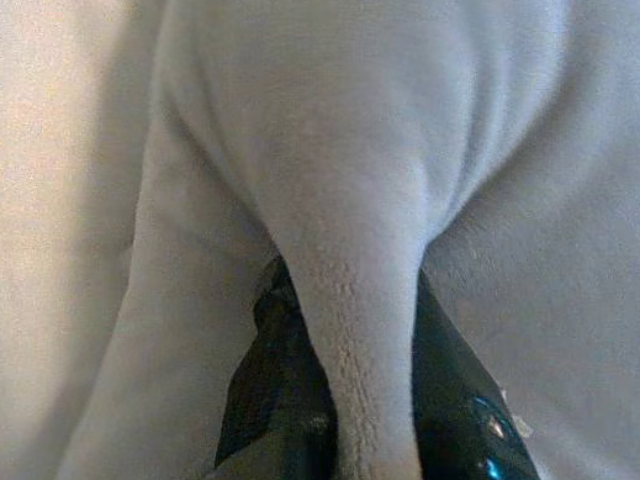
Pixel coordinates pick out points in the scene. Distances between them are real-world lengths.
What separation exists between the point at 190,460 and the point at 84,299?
0.196ft

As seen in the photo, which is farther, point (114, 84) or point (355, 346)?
point (114, 84)

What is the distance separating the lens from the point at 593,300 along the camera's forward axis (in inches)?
3.90

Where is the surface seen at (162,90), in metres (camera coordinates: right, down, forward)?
(-0.036, -0.034, 0.114)

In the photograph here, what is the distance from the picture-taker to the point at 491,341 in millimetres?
97

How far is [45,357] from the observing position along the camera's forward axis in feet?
0.406

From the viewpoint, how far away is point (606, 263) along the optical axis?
10.0 cm

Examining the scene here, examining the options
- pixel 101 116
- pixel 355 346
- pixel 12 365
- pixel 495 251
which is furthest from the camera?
pixel 101 116

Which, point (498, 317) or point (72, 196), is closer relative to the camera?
point (498, 317)

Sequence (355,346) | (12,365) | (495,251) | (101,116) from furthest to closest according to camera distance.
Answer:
(101,116)
(12,365)
(495,251)
(355,346)

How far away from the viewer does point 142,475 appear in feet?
0.309

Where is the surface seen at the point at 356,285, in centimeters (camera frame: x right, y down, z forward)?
(0.5, 0.6, 6.3)

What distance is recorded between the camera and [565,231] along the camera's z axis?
3.86 inches

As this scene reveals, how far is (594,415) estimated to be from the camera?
0.098m

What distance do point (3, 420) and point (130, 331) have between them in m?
0.036

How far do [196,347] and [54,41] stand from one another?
11.6cm

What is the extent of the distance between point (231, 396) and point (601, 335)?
7.4 cm

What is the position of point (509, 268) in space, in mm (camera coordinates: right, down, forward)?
(36, 6, 97)

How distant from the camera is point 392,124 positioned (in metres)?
0.071

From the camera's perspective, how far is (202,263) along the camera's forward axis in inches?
4.43

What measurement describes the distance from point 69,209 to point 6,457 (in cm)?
6.5

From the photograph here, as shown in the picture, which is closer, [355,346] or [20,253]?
[355,346]

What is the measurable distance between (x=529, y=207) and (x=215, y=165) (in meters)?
0.062
